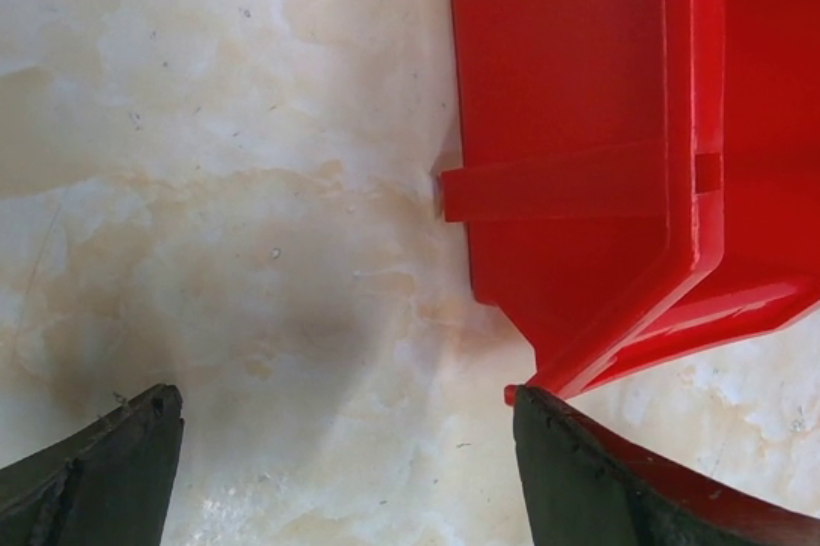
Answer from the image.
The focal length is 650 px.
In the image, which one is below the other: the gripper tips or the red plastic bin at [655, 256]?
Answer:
In the image, the gripper tips are below the red plastic bin at [655, 256].
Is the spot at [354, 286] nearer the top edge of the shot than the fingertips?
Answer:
Yes.
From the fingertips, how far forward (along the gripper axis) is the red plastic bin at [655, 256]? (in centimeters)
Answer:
The approach-axis offset between the TCP and the red plastic bin at [655, 256] is 1.2 centimeters.
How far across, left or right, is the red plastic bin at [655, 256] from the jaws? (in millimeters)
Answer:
The side-to-side move that centers the gripper on the red plastic bin at [655, 256] is 63 millimeters to the right.
